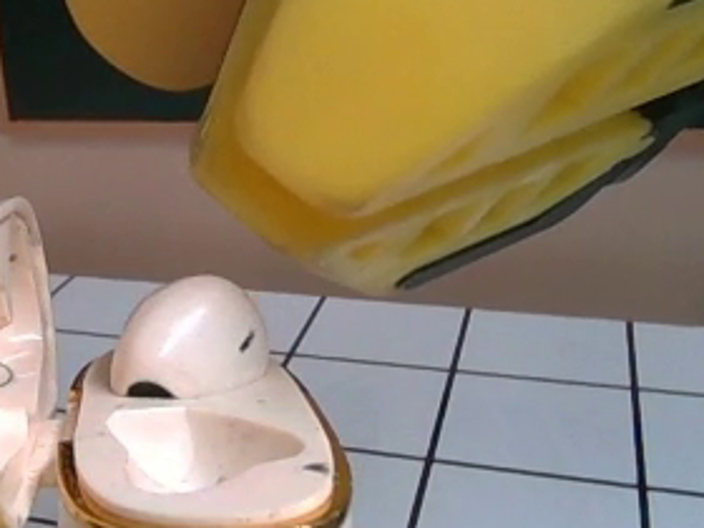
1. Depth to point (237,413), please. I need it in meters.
About 0.081 m
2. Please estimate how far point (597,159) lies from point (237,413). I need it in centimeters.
About 7.2 cm
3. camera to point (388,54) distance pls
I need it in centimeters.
About 8.8 cm
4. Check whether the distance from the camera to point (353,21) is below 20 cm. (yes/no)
Yes
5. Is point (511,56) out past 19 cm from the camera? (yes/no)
No
